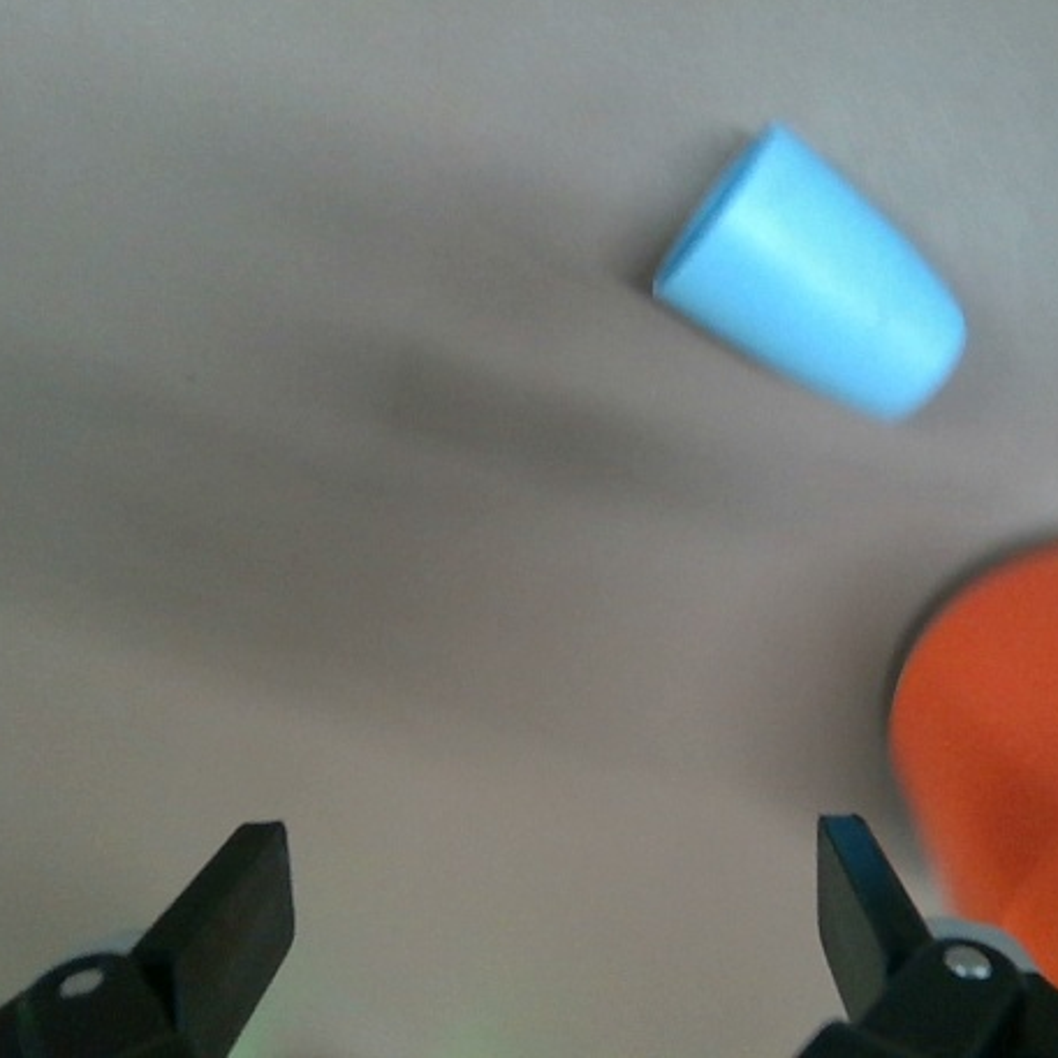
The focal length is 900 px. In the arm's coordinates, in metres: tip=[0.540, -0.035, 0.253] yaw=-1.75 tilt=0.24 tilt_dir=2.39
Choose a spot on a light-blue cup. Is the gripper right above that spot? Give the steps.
Light-blue cup: pixel (785, 265)
Going straight down, the gripper lands at: (657, 464)
Gap right in the image ≈ 0.049 m
Gap up in the image ≈ 0.090 m
Image right, in the arm's axes = (cos(yaw), sin(yaw)) = (cos(-1.75), sin(-1.75)) = (-0.178, -0.984)
Image up, in the arm's axes = (-sin(yaw), cos(yaw)) = (0.984, -0.178)
Move = gap right × image right + gap up × image up = 0.049 × (-0.178, -0.984) + 0.090 × (0.984, -0.178) = (0.080, -0.064) m
Goal = tip + move = (0.540, -0.035) + (0.080, -0.064) = (0.620, -0.099) m
Length of the move = √(0.080² + (-0.064)²) = 0.102 m
Lined up (within 0.02 m)? 0.102 ≥ 0.02, so no
